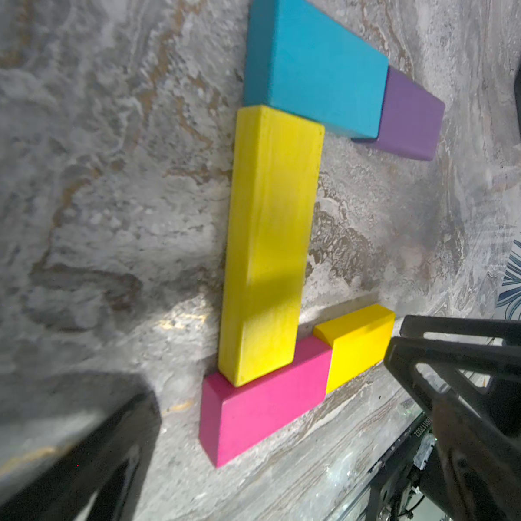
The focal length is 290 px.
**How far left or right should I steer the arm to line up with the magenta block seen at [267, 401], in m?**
left 0.011 metres

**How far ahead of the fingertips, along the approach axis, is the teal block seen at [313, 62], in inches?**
about 1.7 inches

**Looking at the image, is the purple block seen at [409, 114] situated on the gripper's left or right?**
right

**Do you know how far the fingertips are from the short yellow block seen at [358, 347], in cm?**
about 7.2 centimetres

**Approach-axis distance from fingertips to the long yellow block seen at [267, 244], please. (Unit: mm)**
about 25 millimetres

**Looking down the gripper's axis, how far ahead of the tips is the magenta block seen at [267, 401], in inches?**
about 0.6 inches

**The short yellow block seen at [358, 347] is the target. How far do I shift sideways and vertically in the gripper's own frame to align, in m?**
right 0.035 metres and down 0.029 metres

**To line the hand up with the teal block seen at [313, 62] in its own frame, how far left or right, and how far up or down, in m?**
right 0.006 metres and up 0.095 metres

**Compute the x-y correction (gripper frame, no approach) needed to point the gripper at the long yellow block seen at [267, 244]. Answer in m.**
left 0.009 metres and up 0.045 metres

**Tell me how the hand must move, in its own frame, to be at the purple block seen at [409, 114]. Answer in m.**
right 0.054 metres, up 0.078 metres and forward 0.086 metres

